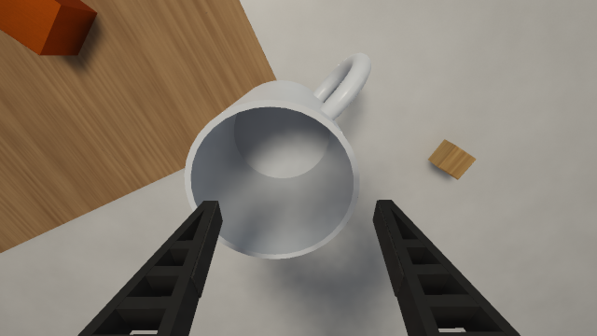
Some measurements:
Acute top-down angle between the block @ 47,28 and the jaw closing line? 38 deg
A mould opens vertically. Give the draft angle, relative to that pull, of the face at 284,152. 90 deg
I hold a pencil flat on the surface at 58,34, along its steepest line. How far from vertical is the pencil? 0 deg
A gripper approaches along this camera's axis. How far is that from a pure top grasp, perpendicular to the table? 22 deg
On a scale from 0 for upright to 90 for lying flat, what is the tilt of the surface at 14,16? 90 deg
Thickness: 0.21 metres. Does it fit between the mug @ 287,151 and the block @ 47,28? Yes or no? no
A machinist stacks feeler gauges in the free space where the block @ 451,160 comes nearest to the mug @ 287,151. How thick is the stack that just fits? 0.09 metres
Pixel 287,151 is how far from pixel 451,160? 0.13 metres
